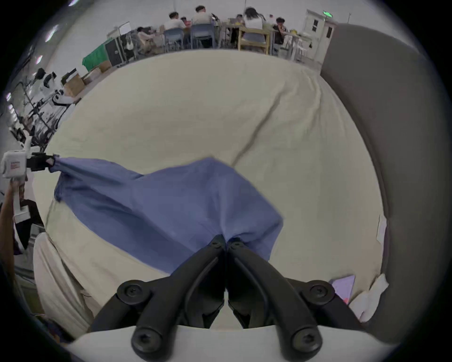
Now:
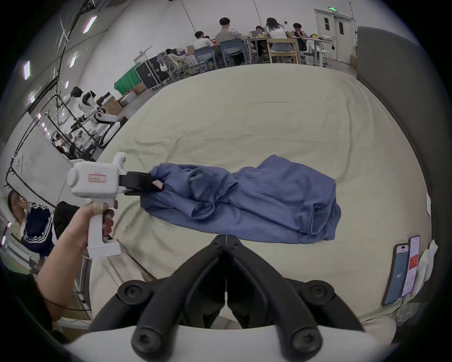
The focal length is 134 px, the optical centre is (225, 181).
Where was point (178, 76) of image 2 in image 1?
[143, 55]
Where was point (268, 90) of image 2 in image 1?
[189, 76]
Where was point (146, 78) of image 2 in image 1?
[112, 56]
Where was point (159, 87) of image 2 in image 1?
[124, 64]
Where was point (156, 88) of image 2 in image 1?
[121, 65]
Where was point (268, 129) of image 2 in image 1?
[154, 123]
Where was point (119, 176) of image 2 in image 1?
moved
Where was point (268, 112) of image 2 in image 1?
[167, 103]
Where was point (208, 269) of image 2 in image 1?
on the gripper
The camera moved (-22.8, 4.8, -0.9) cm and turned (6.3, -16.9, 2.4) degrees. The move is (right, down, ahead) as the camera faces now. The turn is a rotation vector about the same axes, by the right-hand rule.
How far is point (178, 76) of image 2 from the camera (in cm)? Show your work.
Match in image 1: (143, 55)
Lens distortion: too large to triangulate
Depth by eye ≈ 296.1 cm
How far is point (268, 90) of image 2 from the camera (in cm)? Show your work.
Match in image 1: (189, 76)
Lens distortion: too large to triangulate
Depth by eye ≈ 51.2 cm
